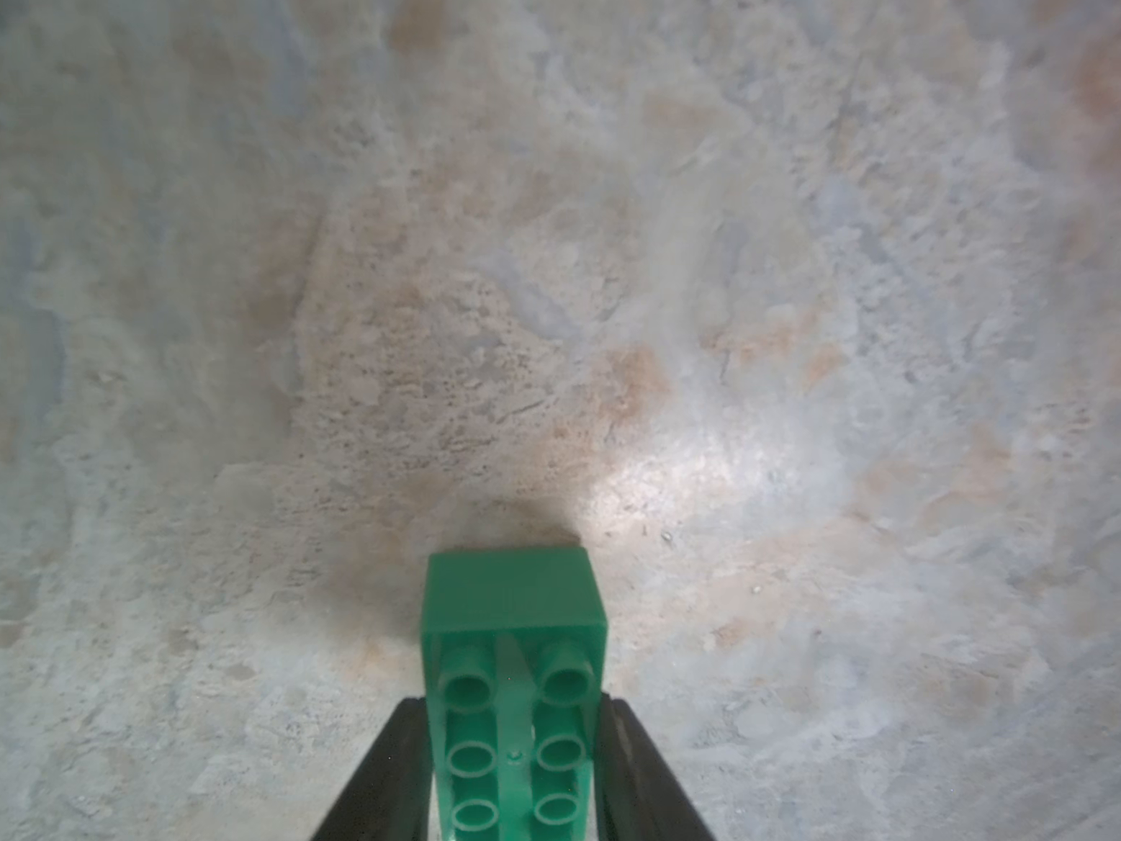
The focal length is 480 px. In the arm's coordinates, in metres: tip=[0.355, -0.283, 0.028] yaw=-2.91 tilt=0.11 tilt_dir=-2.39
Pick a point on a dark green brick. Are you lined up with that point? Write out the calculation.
Dark green brick: at (516, 631)
Spot straight below the gripper: (518, 716)
Offset right in the picture ≈ -0.001 m
Offset up in the picture ≈ 0.027 m
Picture right, in the arm's axes = (cos(yaw), sin(yaw)) = (cos(-2.91), sin(-2.91)) = (-0.973, -0.230)
Picture up, in the arm's axes = (-sin(yaw), cos(yaw)) = (0.230, -0.973)
Move = offset right × picture right + offset up × picture up = -0.001 × (-0.973, -0.230) + 0.027 × (0.230, -0.973) = (0.007, -0.026) m
New position = tip + move = (0.355, -0.283) + (0.007, -0.026) = (0.362, -0.309) m
Distance to move = √(0.007² + (-0.026)²) = 0.027 m
Lined up (within 0.02 m)? 0.027 ≥ 0.02, so no
